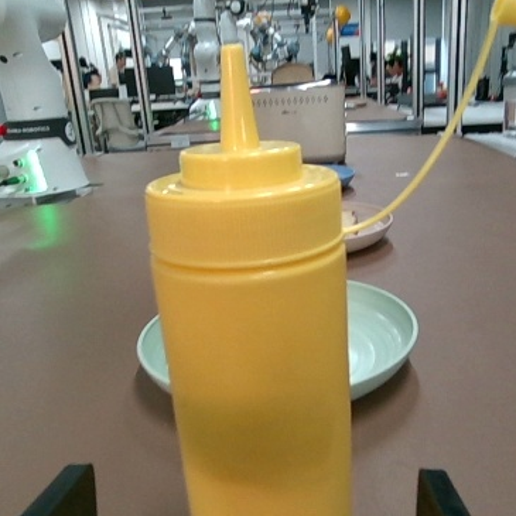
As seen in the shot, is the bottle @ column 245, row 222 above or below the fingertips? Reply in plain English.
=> The bottle @ column 245, row 222 appears above the fingertips in the shot.
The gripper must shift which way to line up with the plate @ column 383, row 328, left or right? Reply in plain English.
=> Easy: right.
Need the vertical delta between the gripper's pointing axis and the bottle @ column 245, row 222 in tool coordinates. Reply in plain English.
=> Around 77 mm up, I think.
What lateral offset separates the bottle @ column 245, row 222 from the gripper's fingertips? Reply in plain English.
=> Should be 3 mm to the left.
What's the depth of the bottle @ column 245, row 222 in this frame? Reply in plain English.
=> 142 mm from the camera.
